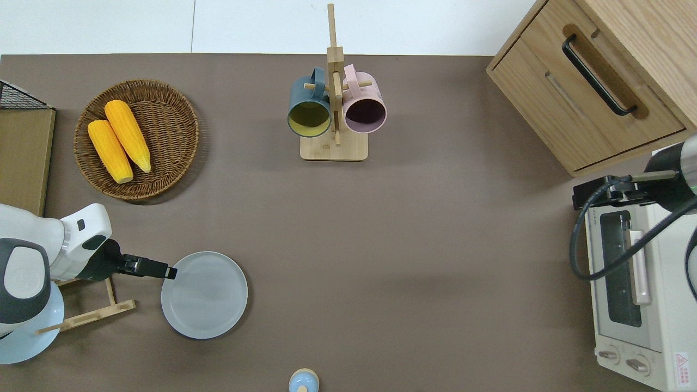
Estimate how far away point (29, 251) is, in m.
0.50
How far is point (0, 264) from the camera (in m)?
0.46
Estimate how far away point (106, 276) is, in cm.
63.6
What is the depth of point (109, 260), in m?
0.63
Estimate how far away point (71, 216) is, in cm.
59.6
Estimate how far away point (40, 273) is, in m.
0.50
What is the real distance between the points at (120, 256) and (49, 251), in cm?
11.3
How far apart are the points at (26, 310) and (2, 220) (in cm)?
12.5
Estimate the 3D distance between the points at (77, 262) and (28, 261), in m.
0.09
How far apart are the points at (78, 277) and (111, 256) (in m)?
0.05
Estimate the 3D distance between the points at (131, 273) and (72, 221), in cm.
13.8
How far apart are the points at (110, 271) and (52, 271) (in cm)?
8.6
